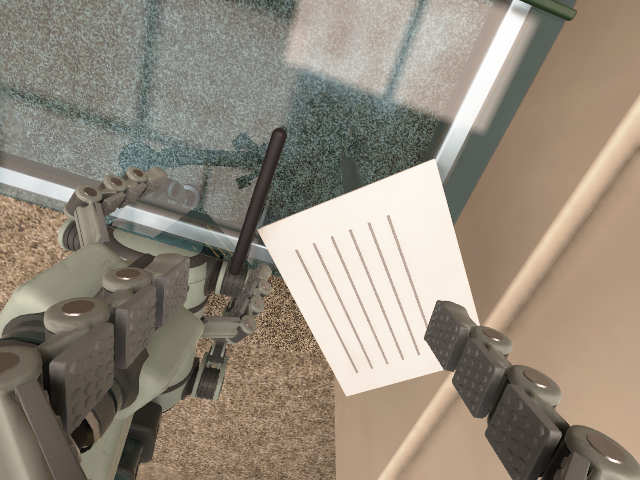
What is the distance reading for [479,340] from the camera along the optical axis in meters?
0.120

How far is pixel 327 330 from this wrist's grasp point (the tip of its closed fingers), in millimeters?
384

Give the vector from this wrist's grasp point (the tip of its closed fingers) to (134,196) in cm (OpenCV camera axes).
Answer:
(-14.4, -6.3, 9.7)

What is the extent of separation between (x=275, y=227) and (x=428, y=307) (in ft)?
0.886

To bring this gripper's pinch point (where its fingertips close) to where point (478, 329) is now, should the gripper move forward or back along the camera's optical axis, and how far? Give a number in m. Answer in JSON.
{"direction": "back", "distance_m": 0.022}

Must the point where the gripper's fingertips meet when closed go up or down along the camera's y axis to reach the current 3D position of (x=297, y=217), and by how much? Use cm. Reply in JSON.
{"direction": "up", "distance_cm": 6.0}

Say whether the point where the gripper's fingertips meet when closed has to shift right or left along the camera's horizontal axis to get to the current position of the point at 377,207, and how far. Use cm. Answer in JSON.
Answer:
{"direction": "right", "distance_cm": 8.2}

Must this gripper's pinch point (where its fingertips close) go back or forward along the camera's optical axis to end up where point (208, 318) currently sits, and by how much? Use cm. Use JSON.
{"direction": "forward", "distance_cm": 7.2}

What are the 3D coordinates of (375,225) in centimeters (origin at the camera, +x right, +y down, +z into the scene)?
(7.8, -2.0, 43.4)

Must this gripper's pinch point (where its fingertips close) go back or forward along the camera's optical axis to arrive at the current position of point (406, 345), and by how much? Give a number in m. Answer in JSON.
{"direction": "forward", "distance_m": 0.372}

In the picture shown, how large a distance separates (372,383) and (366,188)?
0.359m

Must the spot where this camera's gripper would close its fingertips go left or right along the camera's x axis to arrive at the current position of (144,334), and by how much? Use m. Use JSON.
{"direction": "left", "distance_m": 0.058}

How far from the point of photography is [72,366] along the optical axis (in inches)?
2.84

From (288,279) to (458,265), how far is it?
0.836ft

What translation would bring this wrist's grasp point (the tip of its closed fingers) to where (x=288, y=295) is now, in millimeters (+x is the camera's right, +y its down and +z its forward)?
(-140, 225, 1258)

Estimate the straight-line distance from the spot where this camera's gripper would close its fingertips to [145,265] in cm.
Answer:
9.3

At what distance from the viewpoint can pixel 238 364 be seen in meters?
1.581

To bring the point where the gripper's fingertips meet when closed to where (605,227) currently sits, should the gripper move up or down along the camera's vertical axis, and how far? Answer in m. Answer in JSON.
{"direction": "up", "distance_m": 0.048}

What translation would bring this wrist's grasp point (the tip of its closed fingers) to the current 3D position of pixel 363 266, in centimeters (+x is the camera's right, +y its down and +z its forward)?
(6.8, 1.1, 31.4)

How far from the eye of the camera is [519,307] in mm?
617
